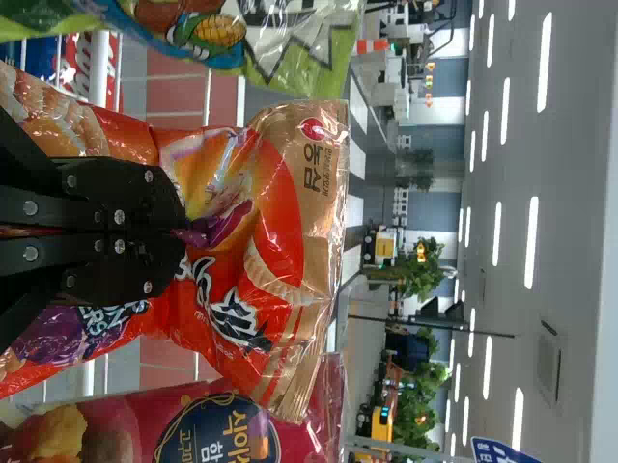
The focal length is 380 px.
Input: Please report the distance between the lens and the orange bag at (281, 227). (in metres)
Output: 0.150 metres or so.
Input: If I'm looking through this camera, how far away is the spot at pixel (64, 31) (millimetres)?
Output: The spot at pixel (64, 31) sits about 242 millimetres away.
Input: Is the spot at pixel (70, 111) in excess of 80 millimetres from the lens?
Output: yep
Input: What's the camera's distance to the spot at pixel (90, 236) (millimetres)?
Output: The camera is 120 millimetres from the spot at pixel (90, 236).
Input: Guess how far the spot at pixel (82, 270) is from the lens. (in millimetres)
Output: Roughly 119 millimetres.
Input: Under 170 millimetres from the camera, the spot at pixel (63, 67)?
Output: nope
